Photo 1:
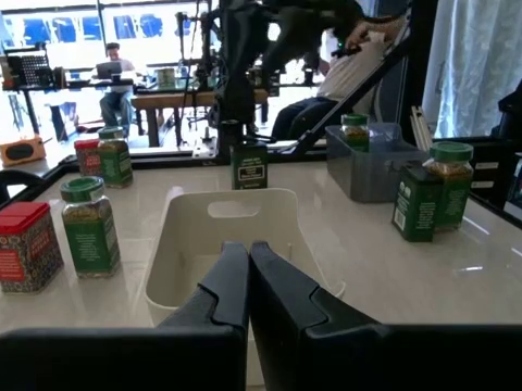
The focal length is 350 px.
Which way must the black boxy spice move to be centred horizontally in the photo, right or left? left
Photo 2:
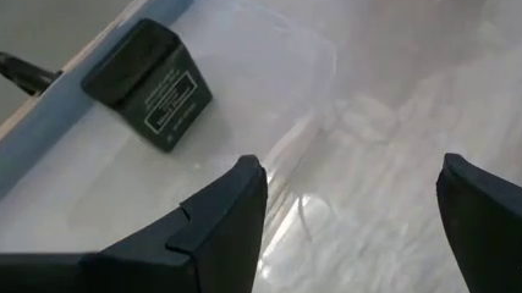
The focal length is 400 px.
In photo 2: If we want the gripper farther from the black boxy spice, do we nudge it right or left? right
